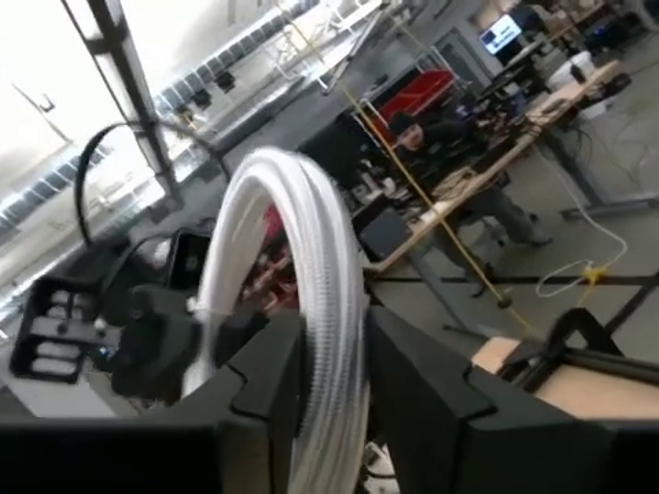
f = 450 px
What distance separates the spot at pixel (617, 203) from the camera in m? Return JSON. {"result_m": 3.09}
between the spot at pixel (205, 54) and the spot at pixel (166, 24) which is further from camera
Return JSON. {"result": "spot at pixel (205, 54)"}
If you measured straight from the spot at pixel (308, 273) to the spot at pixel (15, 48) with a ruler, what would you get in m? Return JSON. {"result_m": 3.61}
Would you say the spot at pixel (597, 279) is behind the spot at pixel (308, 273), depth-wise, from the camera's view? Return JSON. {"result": true}
